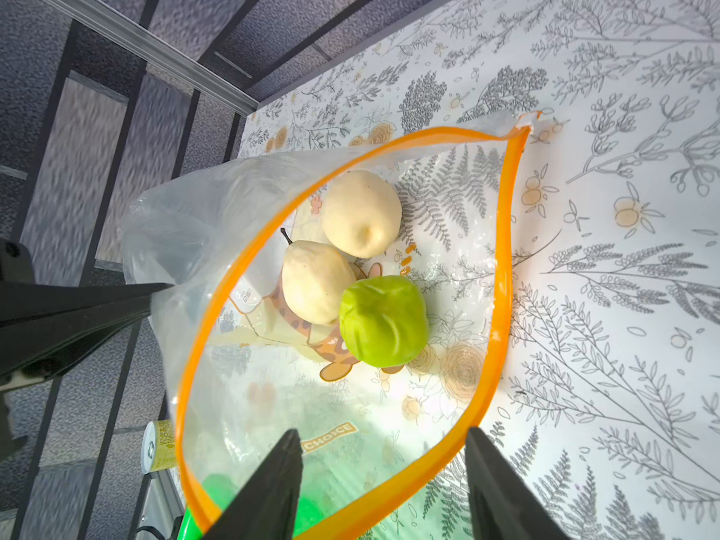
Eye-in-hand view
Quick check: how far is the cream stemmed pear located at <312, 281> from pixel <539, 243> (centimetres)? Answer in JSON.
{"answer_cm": 18}
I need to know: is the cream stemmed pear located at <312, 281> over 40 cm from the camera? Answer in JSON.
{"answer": false}
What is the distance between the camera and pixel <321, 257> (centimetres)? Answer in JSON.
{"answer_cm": 28}
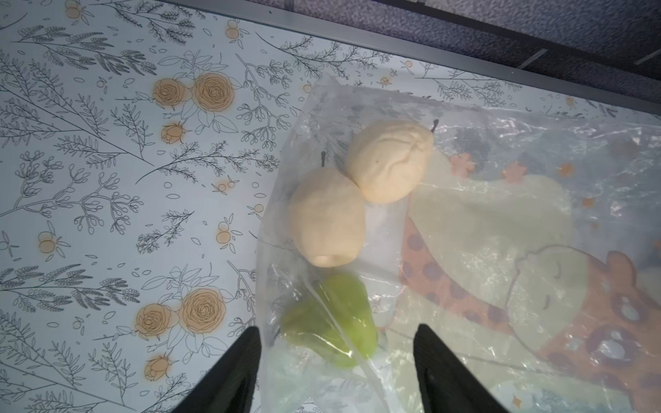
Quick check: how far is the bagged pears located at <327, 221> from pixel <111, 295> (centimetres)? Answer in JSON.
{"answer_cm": 20}
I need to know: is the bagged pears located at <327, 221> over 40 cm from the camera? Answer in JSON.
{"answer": false}
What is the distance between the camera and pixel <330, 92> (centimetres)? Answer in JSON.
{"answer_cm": 27}
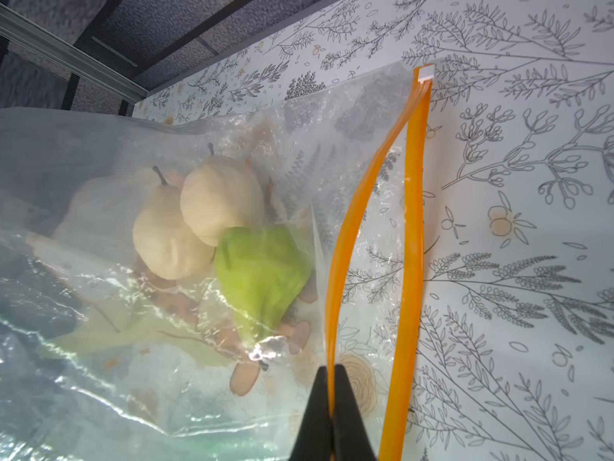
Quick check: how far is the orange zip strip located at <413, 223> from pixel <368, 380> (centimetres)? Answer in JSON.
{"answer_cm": 11}
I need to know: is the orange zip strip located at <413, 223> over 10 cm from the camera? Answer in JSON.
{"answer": true}
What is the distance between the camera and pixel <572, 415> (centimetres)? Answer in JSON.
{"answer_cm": 11}
